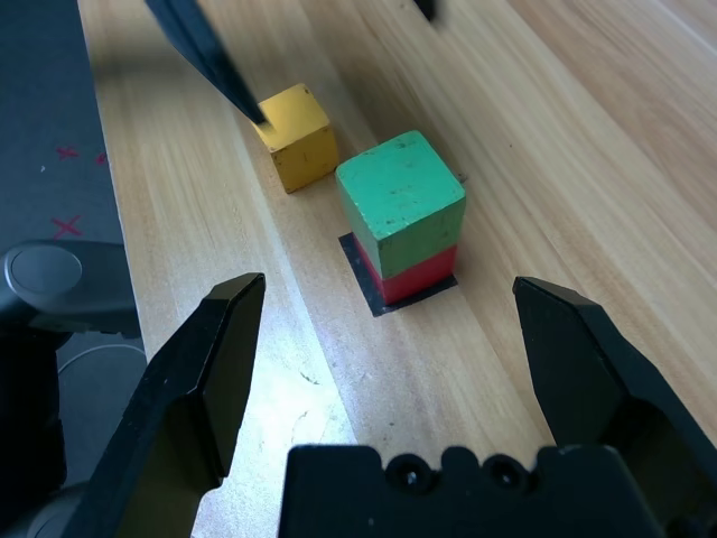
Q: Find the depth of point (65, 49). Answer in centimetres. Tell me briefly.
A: Somewhere near 158.9 cm.
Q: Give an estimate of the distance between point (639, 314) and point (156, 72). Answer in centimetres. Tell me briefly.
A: About 37.3 cm.
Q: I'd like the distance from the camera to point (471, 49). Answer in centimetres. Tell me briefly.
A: Estimated at 32.2 cm.
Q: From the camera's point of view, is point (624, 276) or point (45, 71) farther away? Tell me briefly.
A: point (45, 71)
